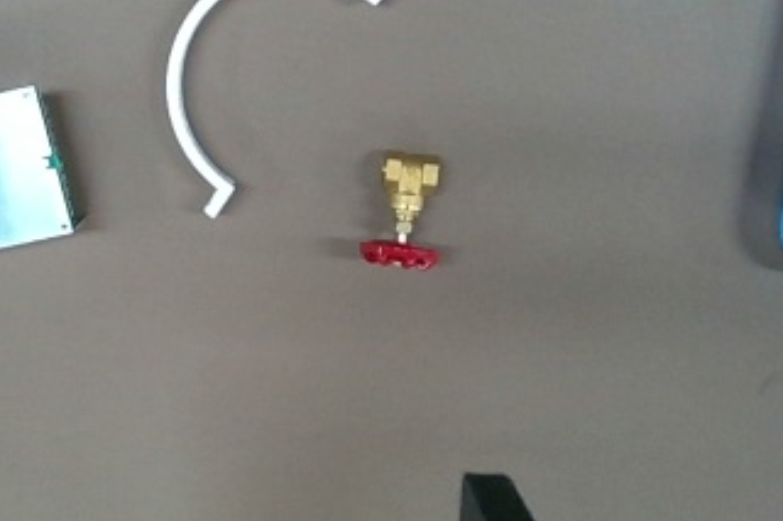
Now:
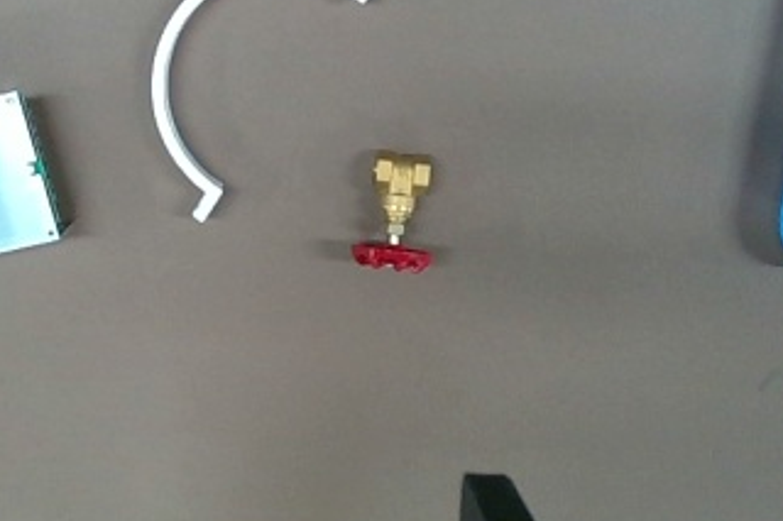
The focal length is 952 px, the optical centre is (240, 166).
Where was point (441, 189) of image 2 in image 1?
[449, 189]
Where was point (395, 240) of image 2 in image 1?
[402, 239]
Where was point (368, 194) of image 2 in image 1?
[377, 193]
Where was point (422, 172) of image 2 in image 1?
[430, 172]
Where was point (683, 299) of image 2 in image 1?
[685, 301]
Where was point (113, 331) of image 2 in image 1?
[123, 326]
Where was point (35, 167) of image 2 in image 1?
[50, 161]
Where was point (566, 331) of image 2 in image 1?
[570, 331]
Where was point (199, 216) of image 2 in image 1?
[210, 212]
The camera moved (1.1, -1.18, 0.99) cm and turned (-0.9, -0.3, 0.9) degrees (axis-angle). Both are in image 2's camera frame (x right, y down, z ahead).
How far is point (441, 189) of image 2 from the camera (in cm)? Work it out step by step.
In image 1: (449, 189)
Lens distortion: small
With the camera's turn undone = (449, 189) rotated by (0.9, 0.3, -0.9) degrees = (454, 171)
Shift in y = 171 - 189 = -18 px
Pixels from centre = 171 - 166 = 5 px
Depth = (focal length · move down - pixels from centre · move ahead) / shift = (952 · (-1.18) - 5 · 0.99) / (-18) = (-1123.36 - 4.95) / (-18) = -1128.31 / (-18) = 62.7 cm
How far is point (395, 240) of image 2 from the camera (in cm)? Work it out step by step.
In image 1: (402, 239)
Lens distortion: small
With the camera's turn undone = (402, 239) rotated by (0.9, 0.3, -0.9) degrees = (408, 221)
Shift in y = 221 - 240 = -19 px
Pixels from centre = 221 - 166 = 55 px
Depth = (focal length · move down - pixels from centre · move ahead) / shift = (952 · (-1.18) - 55 · 0.99) / (-19) = (-1123.36 - 54.45) / (-19) = -1177.81 / (-19) = 62.0 cm
